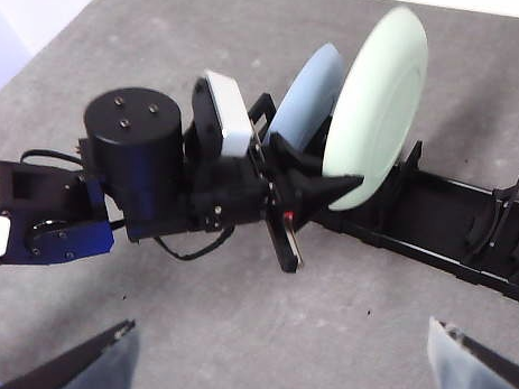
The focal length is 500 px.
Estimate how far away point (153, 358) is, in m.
0.577
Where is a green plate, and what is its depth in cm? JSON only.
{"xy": [379, 102], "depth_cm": 40.4}
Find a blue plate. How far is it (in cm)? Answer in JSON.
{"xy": [308, 98], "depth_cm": 49.8}
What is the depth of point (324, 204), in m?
0.436
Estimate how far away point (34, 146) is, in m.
0.804
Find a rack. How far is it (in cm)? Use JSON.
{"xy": [485, 232], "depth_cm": 55.8}
